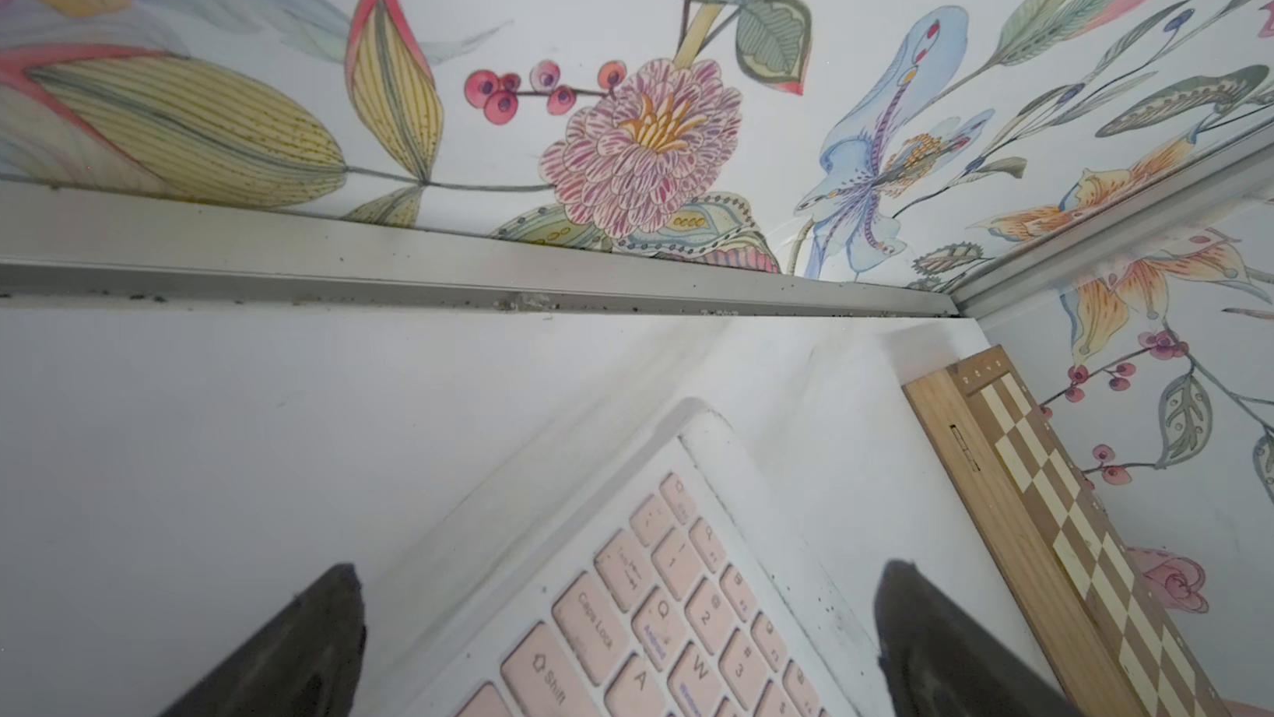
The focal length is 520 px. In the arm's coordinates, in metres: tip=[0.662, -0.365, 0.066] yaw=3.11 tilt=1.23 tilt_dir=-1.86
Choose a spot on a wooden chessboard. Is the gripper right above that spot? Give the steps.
Wooden chessboard: at (1130, 673)
Where the gripper would land: (507, 629)
Gap right in the image ~ 0.319 m
Gap up in the image ~ 0.005 m (as if seen from straight overhead; perspective puts the point's pixel below the landing spot)
Image right, in the arm's axes = (cos(yaw), sin(yaw)) = (cos(3.11), sin(3.11)) = (-1.000, 0.032)
Image up, in the arm's axes = (-sin(yaw), cos(yaw)) = (-0.032, -1.000)
Move = gap right * image right + gap up * image up = 0.319 * (-1.000, 0.032) + 0.005 * (-0.032, -1.000) = (-0.319, 0.005) m
New position = tip + move = (0.662, -0.365) + (-0.319, 0.005) = (0.343, -0.360) m
Length of the move = sqrt((-0.319)**2 + 0.005**2) = 0.319 m
Lined up (within 0.02 m)? 0.319 >= 0.02, so no
